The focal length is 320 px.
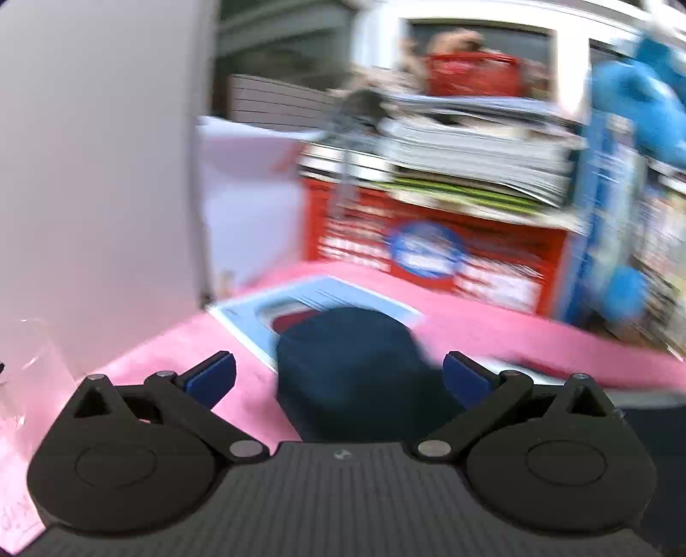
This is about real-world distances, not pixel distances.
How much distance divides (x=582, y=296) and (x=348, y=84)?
490 mm

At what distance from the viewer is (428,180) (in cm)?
34.6

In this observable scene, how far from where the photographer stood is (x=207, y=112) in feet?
0.93

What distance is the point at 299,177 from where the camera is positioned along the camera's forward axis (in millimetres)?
441

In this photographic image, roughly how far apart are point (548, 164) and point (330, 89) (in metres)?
0.38

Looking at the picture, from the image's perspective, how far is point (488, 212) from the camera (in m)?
0.29

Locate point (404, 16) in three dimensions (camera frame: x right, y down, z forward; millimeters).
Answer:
(127, -539, 485)

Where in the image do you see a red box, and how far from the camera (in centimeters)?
(436, 248), 40.4 centimeters

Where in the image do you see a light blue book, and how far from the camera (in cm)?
(309, 299), 37.9 cm

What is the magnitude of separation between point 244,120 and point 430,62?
0.27 meters

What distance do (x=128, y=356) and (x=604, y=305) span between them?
0.54 metres

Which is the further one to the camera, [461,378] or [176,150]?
[176,150]

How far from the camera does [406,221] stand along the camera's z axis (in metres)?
0.41

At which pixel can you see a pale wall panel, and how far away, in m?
(98, 170), 0.195 m

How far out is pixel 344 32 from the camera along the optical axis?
47.2 cm

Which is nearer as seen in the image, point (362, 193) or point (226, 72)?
point (226, 72)

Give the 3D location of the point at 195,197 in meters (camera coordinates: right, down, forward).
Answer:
(-0.150, -0.083, 0.295)

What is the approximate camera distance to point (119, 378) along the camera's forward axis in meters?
0.22

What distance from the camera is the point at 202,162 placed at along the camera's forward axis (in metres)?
0.29

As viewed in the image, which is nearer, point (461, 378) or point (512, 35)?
point (461, 378)
